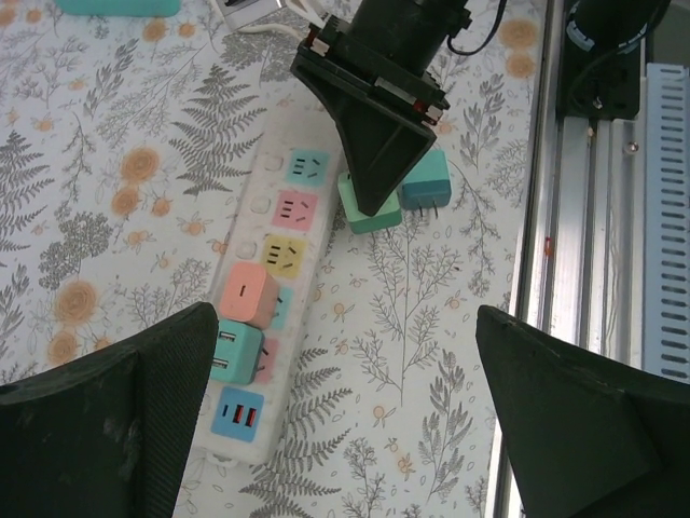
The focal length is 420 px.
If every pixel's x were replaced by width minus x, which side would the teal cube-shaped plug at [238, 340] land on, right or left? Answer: right
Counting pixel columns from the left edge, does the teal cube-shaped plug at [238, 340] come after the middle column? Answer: no
